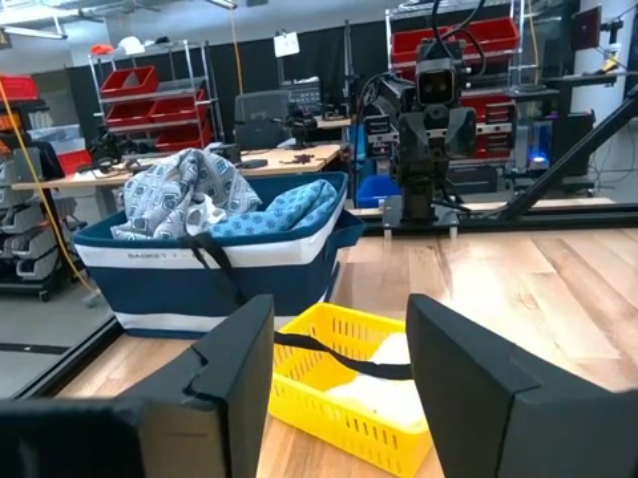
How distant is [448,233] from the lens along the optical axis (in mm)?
748

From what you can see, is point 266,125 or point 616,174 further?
point 616,174

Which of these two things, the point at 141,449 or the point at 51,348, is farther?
the point at 51,348

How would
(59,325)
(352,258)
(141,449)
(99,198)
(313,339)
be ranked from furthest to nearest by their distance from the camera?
(99,198) → (59,325) → (352,258) → (313,339) → (141,449)

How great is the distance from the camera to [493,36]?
11.598ft

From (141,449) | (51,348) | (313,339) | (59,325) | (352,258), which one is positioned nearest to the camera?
(141,449)

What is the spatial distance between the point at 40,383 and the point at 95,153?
2.50m

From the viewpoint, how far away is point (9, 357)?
201.6 centimetres

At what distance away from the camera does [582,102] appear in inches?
145.84

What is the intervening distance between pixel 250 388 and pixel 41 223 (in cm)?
301.1

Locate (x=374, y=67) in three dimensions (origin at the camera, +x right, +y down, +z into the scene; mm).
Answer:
(467, -1475, 3718)

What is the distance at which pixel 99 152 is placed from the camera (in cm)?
256.2

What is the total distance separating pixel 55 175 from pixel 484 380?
2.75 metres

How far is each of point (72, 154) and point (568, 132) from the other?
355.6 centimetres

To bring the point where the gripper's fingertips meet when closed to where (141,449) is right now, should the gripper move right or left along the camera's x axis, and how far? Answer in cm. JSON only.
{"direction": "left", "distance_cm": 2.1}

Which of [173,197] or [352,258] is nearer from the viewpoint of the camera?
[173,197]

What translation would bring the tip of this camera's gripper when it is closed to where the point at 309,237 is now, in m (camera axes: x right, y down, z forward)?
(-0.015, -0.022, 0.304)

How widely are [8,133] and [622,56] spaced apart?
459.2 cm

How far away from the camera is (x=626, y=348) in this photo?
0.41 metres

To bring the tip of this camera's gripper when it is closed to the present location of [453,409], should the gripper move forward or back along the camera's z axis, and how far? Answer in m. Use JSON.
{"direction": "back", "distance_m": 0.030}

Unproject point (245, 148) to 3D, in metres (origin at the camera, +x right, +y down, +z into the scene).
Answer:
(-0.470, -0.576, 2.709)

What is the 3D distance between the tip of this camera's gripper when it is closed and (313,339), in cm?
27.4

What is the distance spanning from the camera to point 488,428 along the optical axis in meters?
0.07

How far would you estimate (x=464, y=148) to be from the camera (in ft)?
1.75

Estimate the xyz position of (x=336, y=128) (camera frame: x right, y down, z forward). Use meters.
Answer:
(0.138, -0.885, 3.451)

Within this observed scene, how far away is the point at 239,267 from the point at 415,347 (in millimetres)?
338

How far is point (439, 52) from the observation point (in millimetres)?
575
